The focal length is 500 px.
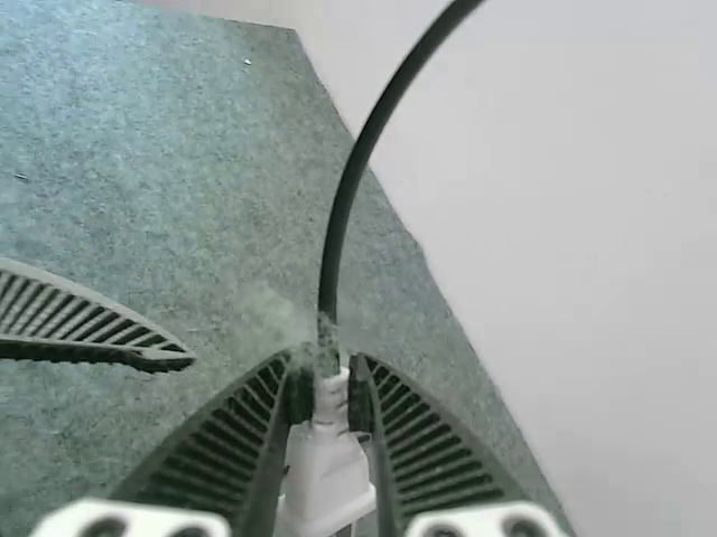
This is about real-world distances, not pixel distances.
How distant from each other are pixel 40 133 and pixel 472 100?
409 mm

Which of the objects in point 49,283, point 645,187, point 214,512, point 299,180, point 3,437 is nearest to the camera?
point 214,512

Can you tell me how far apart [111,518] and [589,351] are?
19.16 inches

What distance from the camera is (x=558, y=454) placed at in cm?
54.2

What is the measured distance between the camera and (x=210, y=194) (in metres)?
0.502

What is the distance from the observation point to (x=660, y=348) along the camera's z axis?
436 millimetres

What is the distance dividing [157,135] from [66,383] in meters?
0.266

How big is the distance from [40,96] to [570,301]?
0.535 meters

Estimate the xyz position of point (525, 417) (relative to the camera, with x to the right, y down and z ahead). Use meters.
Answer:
(0.174, 0.165, 0.563)

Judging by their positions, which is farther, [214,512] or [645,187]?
[645,187]

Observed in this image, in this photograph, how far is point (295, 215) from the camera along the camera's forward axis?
54.1 cm

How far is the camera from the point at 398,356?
0.522 metres

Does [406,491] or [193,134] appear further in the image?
[193,134]

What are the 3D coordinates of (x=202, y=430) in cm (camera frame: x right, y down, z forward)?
(-3.1, 3.0, 9.4)

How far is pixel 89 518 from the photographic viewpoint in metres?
0.069

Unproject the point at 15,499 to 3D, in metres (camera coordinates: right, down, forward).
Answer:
(-0.214, 0.139, 0.302)

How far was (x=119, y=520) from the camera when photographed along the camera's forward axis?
0.070 metres

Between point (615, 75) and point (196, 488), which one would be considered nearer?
point (196, 488)

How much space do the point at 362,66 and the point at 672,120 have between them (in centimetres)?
37.3

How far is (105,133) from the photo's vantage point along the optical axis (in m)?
0.482

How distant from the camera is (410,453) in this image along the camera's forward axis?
0.309 ft

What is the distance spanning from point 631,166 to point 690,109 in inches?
2.32

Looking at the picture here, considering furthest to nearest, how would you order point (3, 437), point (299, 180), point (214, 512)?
1. point (299, 180)
2. point (3, 437)
3. point (214, 512)
